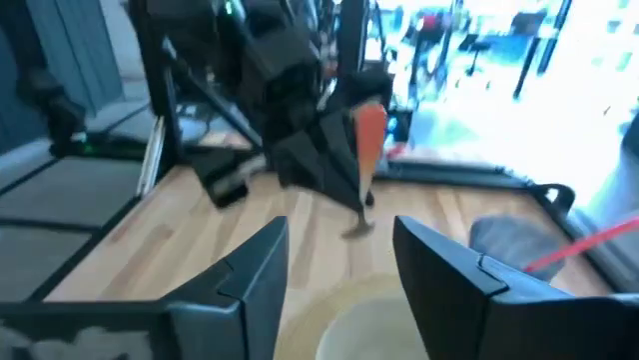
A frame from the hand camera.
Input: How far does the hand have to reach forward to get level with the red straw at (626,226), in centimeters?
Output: 7.5 centimetres
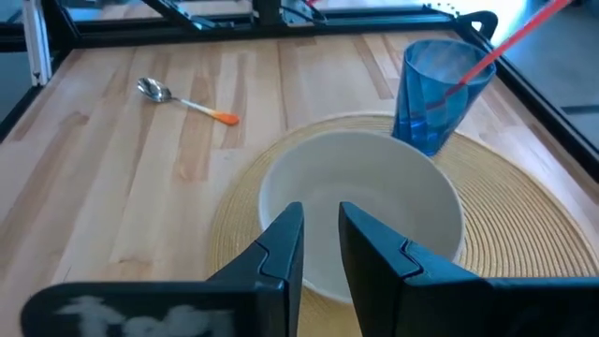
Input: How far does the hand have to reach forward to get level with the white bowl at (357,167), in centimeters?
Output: 20.9 centimetres
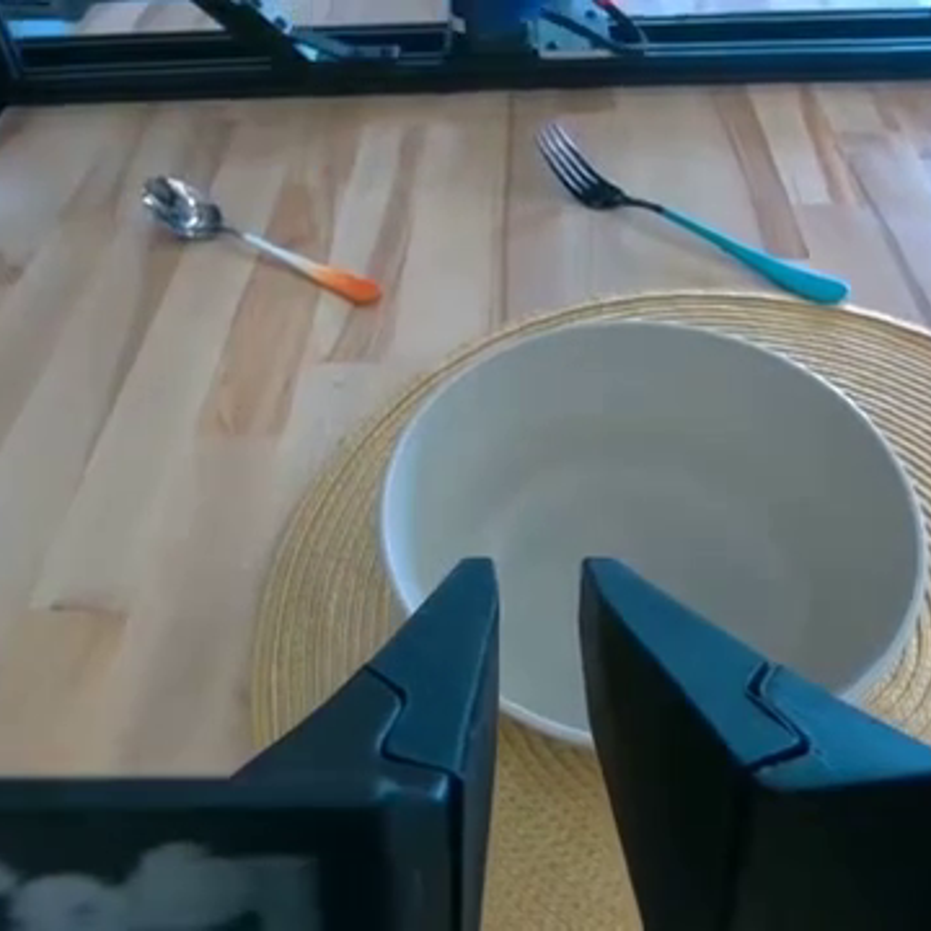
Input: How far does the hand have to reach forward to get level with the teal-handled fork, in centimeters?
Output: 43.2 centimetres
